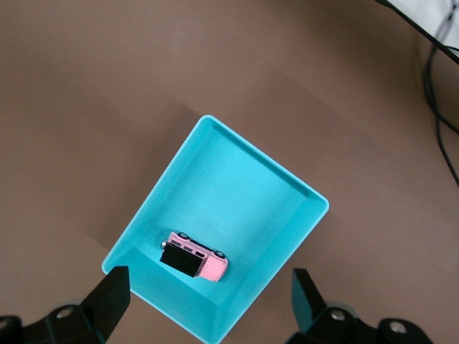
Q: How deep is the bin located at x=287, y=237 relative to the fingertips, in the gripper's pointing direction?
A: roughly 313 mm
Q: Tell me how much farther the gripper must advance to line up with the jeep.
A: roughly 328 mm
Q: Would a move to the left bring the gripper in line with the jeep?
A: yes
